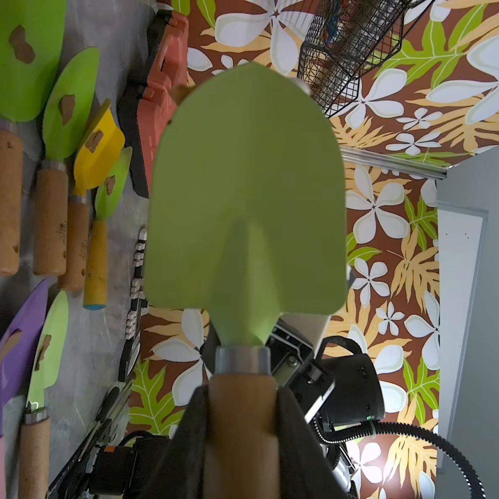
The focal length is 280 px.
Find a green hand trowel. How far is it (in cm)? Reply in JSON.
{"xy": [68, 104], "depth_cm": 25.2}
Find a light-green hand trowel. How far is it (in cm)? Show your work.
Location: (246, 248)
Edge pixels: (145, 282), (345, 279)
Apparent size = sqrt((345 - 145)**2 + (282 - 279)**2) = 200 px
Actual size ~ 6.9 cm
Depth = focal length * actual size / apparent size = 280 * 6.9 / 200 = 9.7 cm
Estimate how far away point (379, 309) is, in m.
0.886
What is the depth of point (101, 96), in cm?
32.9
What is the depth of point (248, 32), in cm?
57.5
